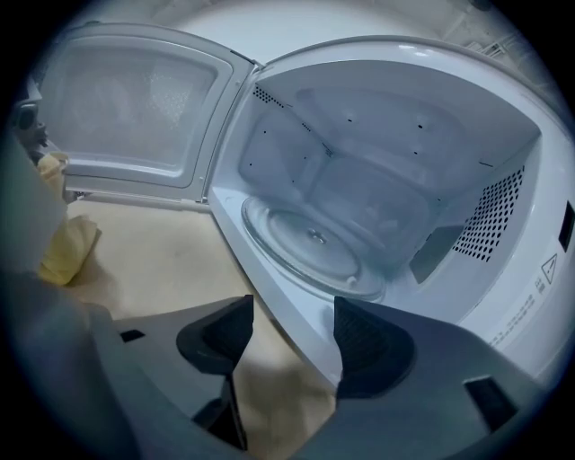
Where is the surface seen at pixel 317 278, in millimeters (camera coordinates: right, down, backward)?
(28, 49, -129)

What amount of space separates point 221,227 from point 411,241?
348 millimetres

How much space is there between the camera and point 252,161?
0.232 metres

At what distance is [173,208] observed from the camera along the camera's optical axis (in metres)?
0.186

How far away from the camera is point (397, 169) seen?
21.5cm

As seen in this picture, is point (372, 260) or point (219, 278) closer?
point (219, 278)

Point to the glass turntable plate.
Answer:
(310, 247)

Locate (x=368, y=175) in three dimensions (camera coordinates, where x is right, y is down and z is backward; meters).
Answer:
(0.188, -0.128, -0.282)

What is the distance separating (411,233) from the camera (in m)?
0.226

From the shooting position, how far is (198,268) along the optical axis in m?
0.133

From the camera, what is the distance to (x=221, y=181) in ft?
0.686

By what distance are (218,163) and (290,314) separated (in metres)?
0.224

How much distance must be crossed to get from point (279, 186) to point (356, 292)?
0.869 ft

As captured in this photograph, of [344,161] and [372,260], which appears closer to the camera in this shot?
[372,260]

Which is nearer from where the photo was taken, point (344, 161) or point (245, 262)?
point (245, 262)

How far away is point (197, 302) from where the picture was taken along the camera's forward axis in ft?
0.339

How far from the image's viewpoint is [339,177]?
0.331 metres

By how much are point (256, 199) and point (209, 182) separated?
87 millimetres
